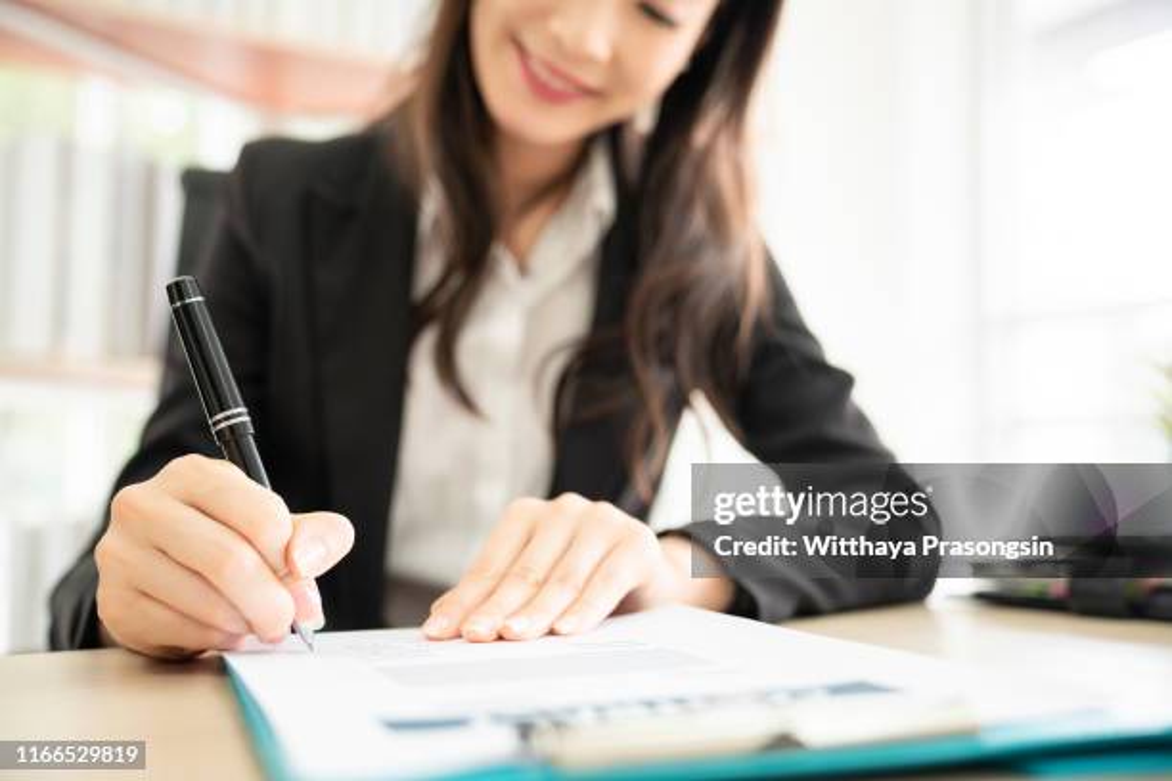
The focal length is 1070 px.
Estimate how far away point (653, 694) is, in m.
0.364
